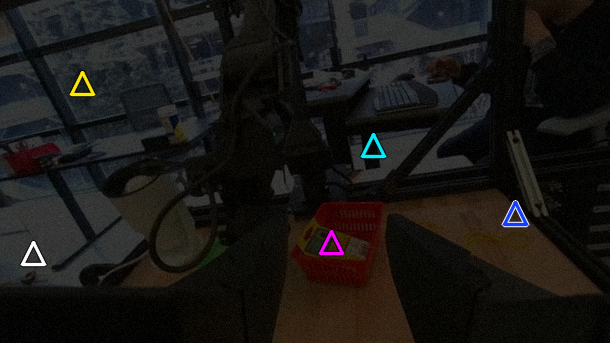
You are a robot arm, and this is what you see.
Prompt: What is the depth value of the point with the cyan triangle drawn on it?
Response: 1.479 m

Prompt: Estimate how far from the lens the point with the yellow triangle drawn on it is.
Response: 3.155 m

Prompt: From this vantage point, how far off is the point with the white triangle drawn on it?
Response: 2.577 m

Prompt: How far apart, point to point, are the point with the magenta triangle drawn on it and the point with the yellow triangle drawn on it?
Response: 3.720 m

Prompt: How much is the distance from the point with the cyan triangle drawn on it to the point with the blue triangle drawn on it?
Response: 0.993 m

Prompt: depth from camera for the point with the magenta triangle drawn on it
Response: 0.483 m

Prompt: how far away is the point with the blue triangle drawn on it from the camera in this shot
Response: 0.508 m

